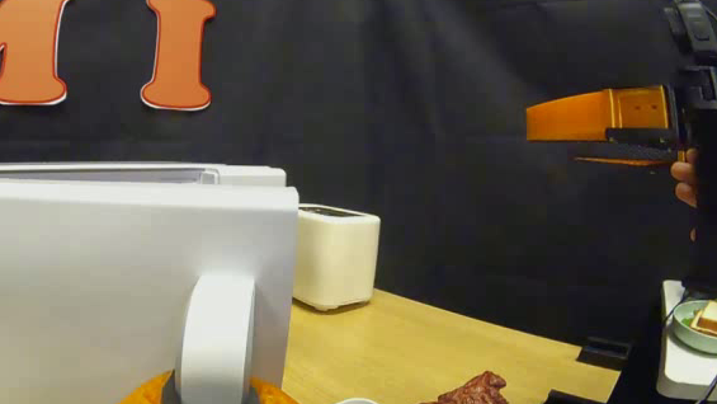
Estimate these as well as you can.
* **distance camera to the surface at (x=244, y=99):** 0.89 metres
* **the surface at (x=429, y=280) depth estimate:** 1.03 metres
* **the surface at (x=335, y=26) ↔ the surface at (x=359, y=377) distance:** 1.02 metres
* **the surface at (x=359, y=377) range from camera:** 0.41 metres
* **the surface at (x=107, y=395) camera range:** 0.12 metres
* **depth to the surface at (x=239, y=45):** 0.86 metres
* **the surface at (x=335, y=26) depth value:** 1.07 metres
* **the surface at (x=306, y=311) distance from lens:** 0.62 metres
